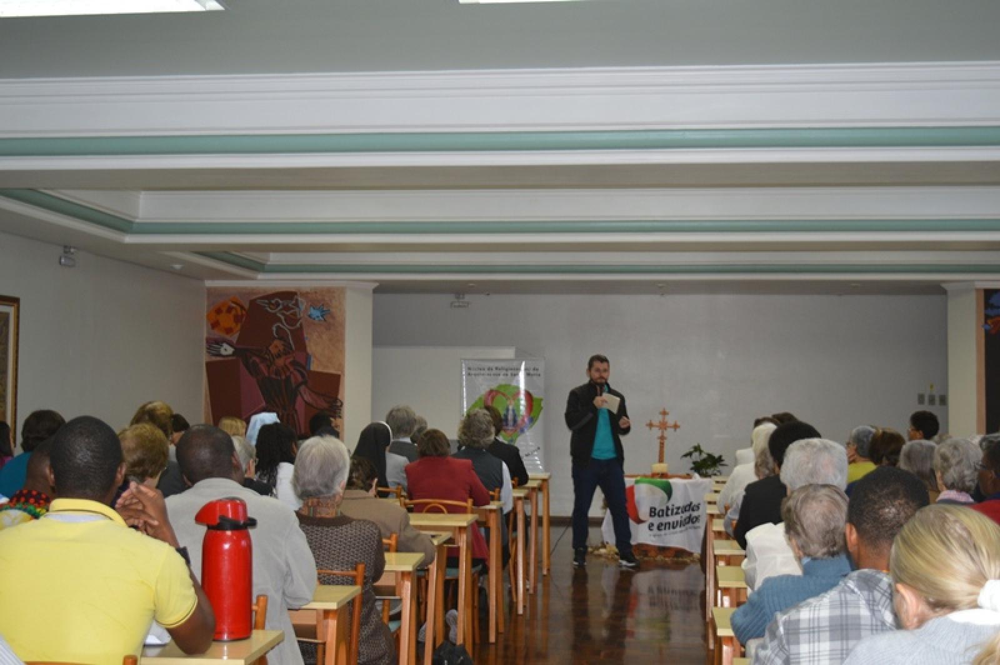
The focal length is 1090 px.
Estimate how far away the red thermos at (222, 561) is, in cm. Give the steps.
Edge pixels: (223, 498), (236, 640)
Physical size across the view ≈ 36.1 cm
Size in the image = sqrt((236 - 223)^2 + (640 - 498)^2) = 143 px
Depth = focal length * physical size / size in the image = 1090 * 36.1 / 143 = 275.2 cm
